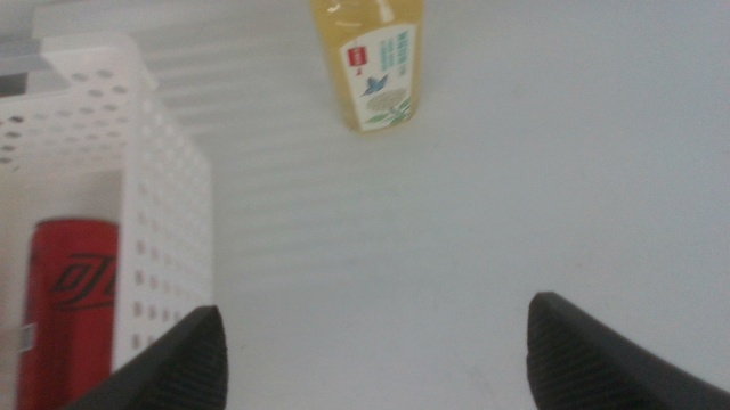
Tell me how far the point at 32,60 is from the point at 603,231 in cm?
35.8

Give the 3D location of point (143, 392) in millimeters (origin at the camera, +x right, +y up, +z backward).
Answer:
(-34, -29, -81)

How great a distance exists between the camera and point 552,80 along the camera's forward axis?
398 mm

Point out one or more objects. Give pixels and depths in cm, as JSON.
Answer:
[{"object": "red can", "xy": [69, 308], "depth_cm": 29.4}]

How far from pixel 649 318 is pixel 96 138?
0.379 meters

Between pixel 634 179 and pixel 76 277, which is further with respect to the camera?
pixel 634 179

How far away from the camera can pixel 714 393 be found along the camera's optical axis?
0.075 m

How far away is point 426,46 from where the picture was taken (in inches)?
16.56

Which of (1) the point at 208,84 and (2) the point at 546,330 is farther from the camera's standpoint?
(1) the point at 208,84

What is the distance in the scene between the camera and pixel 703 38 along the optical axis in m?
0.397

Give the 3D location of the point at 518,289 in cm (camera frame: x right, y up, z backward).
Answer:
(10.3, -5.7, -34.8)

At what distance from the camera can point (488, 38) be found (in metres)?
0.416

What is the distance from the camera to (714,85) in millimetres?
383

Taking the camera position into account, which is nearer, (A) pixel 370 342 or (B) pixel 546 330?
(B) pixel 546 330

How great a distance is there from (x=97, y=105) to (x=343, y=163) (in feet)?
0.554

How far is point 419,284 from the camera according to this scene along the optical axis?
357mm

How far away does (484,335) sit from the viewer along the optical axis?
13.45 inches

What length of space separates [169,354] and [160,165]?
210 mm
